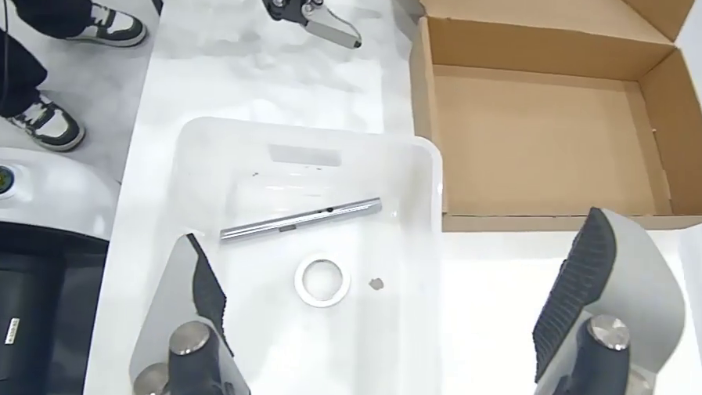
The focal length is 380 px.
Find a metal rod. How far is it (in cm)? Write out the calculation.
Pixel: (300, 220)
Opposite edges: (220, 237), (381, 203)
Size in the image = sqrt((381 - 220)**2 + (237 - 203)**2) = 165 px
Real size ~ 14.7 cm
Depth = focal length * real size / size in the image = 380 * 14.7 / 165 = 33.9 cm
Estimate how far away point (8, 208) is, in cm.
50.5
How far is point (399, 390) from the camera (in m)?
0.33
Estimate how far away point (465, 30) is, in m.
0.40
